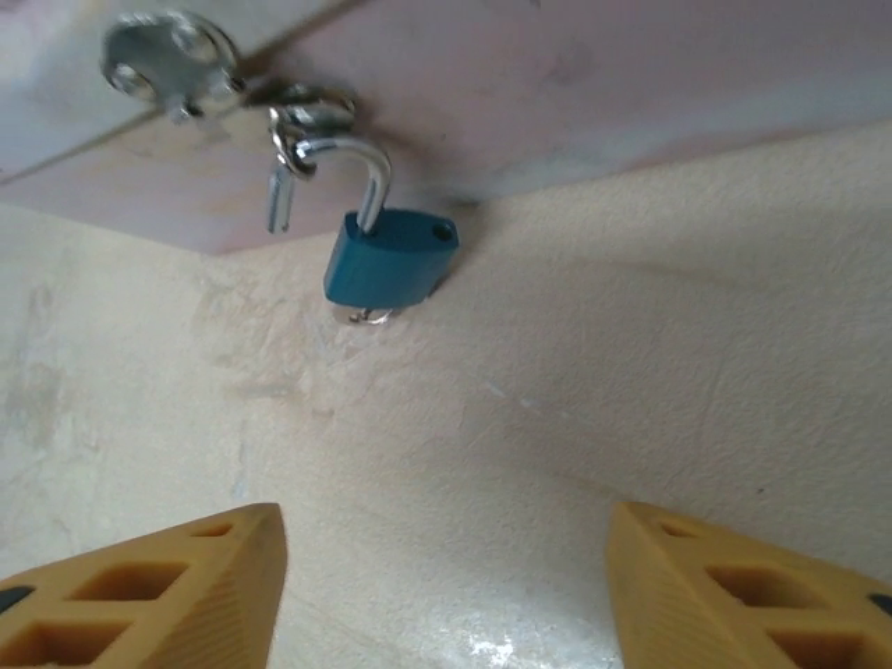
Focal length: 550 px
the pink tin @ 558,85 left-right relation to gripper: right
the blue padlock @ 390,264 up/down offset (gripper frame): up by 3 centimeters
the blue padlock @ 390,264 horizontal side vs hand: left
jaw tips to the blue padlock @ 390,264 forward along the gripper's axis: 4 centimeters
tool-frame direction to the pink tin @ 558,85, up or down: up
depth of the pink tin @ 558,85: 8 centimeters
